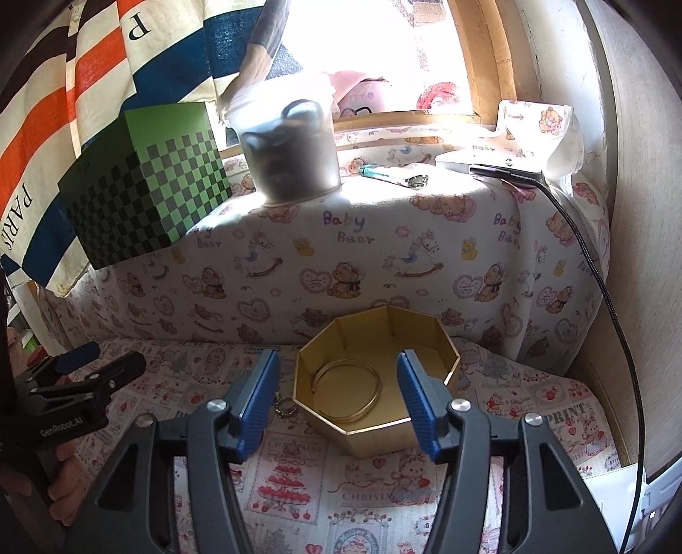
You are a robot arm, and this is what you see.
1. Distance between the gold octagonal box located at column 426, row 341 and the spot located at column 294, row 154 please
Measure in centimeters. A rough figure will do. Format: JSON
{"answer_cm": 19}
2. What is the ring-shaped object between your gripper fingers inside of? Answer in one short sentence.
The ring-shaped object is inside the gold octagonal box.
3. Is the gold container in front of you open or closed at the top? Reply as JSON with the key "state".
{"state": "open"}
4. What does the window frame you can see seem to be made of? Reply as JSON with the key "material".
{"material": "wood"}
